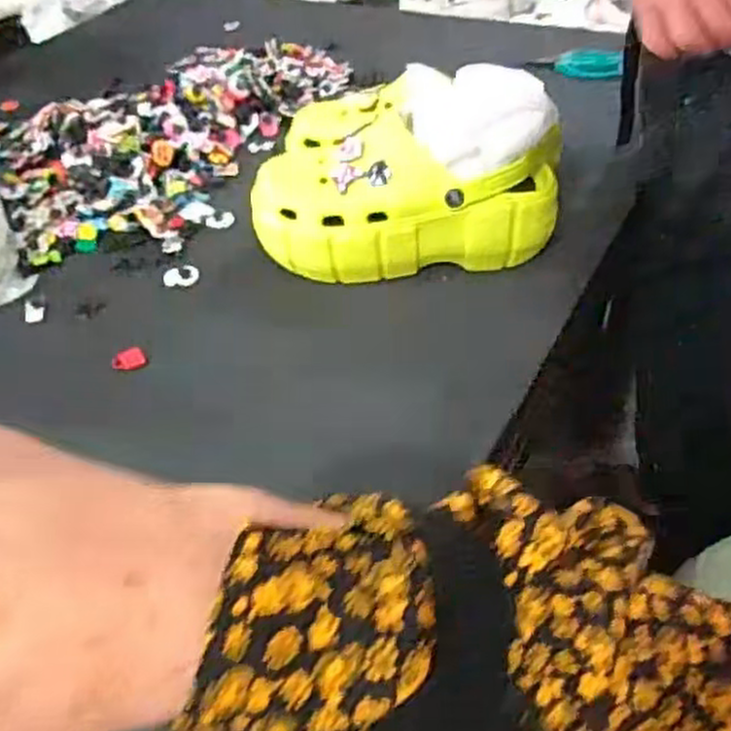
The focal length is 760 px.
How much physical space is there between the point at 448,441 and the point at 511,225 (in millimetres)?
205

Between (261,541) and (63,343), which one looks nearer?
(261,541)

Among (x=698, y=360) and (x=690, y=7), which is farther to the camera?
(x=698, y=360)

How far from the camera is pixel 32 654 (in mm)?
147

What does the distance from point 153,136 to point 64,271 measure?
8.59 inches

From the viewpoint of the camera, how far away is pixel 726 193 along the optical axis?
63.8 cm

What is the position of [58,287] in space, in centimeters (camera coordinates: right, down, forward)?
(-27.7, -7.1, 68.3)

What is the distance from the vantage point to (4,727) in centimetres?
14.9

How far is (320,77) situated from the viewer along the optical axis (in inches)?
40.00

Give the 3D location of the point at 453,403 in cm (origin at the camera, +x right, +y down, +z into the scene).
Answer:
(8.2, 3.6, 70.7)

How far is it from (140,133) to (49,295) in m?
0.255

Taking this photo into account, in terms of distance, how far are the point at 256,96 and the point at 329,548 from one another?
2.789 feet

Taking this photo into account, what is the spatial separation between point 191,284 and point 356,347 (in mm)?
157

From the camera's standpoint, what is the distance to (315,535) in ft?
0.592

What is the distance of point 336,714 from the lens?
0.546 ft

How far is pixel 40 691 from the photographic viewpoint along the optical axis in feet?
0.488

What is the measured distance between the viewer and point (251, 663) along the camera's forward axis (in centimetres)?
15.9

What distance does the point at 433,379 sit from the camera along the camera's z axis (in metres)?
0.702

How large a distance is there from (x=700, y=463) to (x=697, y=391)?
66 mm

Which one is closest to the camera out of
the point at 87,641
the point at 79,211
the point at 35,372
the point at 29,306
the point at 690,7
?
the point at 87,641

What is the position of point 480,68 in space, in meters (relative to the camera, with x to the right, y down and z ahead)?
(0.092, -0.236, 0.602)

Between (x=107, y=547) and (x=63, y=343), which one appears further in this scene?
(x=63, y=343)

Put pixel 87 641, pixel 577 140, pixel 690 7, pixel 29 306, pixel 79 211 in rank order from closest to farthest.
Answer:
pixel 87 641 → pixel 690 7 → pixel 29 306 → pixel 79 211 → pixel 577 140
